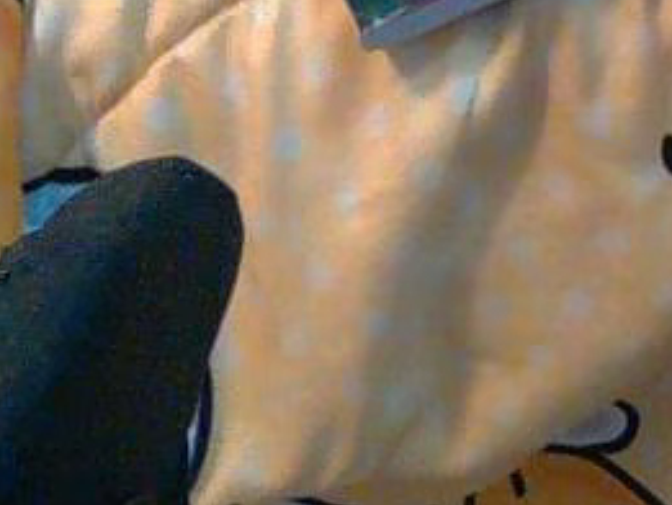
1. What's the distance from my viewpoint to pixel 529,413 in cm? Number only.
39.3
2. How much distance separates the camera from pixel 477,119 in cm? Number only.
32.9
3. Tell me the distance from the viewpoint to pixel 490,228. [cm] Number only.
34.9
4. What's the distance to pixel 315,315 from the camera position in cm? Number only.
36.2
5. Which sits further from the lens, pixel 323,493 or pixel 336,142?
pixel 323,493
6. Quick one: depth of pixel 114,447 in cm? Number only.
7.8
